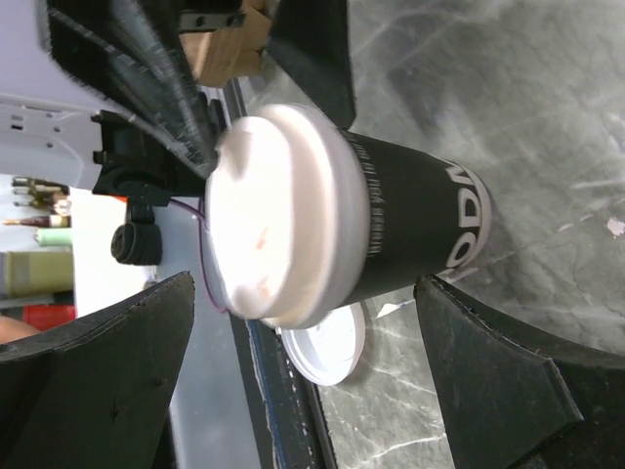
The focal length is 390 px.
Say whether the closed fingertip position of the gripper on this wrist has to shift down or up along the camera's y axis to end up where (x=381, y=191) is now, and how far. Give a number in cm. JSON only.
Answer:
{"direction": "up", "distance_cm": 3.3}

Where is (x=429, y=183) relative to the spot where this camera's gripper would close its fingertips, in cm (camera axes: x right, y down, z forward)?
(5.1, -3.9, 1.0)

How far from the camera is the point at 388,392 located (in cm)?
26.0

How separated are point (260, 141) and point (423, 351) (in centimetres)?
16.7

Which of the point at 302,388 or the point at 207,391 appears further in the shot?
the point at 207,391

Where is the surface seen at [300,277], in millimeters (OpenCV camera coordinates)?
(-6, 14, 123)

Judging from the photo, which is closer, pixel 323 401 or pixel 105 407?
pixel 105 407

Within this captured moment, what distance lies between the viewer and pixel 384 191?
0.456 ft

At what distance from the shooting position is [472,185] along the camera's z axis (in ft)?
0.600

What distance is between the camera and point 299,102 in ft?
1.134

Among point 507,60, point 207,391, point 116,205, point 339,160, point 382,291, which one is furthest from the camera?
point 116,205

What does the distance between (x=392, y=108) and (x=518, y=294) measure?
0.138 meters

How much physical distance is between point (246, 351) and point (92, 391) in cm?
38.0

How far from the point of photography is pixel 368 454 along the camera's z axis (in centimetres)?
27.8

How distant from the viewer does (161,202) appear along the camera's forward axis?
445 millimetres

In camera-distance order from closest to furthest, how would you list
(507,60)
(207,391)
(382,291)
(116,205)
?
(382,291) < (507,60) < (207,391) < (116,205)

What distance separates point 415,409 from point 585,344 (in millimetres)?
114

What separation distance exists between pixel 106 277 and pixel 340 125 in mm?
2356

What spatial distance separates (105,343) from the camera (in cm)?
8.7

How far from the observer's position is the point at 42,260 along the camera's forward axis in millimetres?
2165

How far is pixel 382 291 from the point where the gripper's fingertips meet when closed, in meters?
0.034

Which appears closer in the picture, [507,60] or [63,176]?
[507,60]

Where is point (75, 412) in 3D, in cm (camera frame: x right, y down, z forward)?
(-4.9, 3.6, 7.6)

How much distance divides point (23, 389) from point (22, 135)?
0.368 metres

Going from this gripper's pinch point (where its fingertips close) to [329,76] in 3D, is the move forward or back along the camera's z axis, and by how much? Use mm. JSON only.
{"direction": "forward", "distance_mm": 57}

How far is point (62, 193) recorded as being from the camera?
2.501 metres

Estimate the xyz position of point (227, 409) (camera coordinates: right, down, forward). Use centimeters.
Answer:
(-12.4, 23.7, 51.0)
